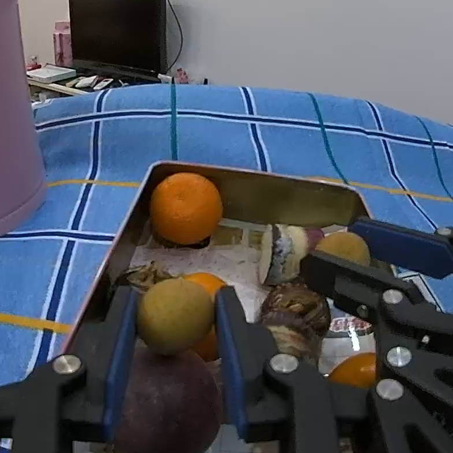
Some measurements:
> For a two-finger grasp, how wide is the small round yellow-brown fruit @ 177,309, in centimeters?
3cm
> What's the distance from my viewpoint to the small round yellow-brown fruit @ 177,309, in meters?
0.11m
